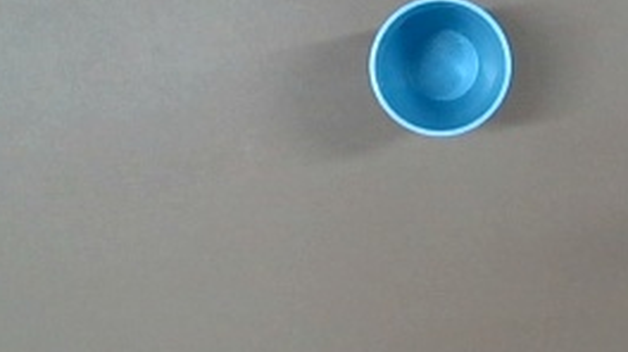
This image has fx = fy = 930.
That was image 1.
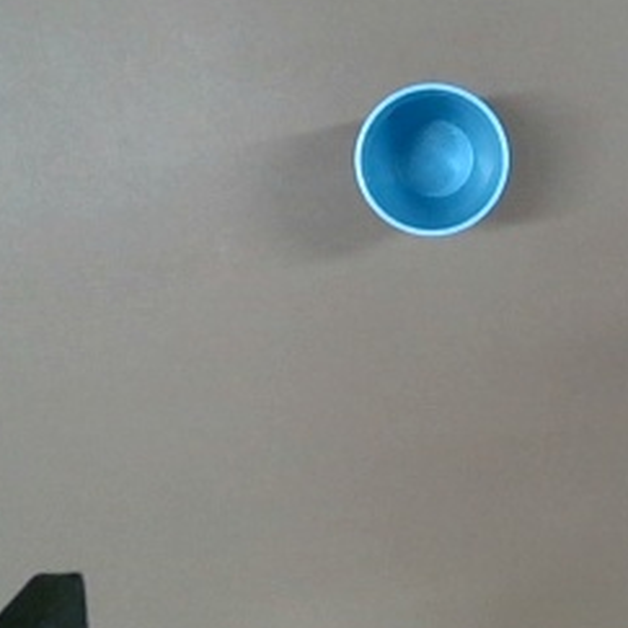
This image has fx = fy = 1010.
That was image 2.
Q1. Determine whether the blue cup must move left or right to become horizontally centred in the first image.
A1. left

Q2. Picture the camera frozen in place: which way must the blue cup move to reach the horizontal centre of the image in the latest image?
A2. left

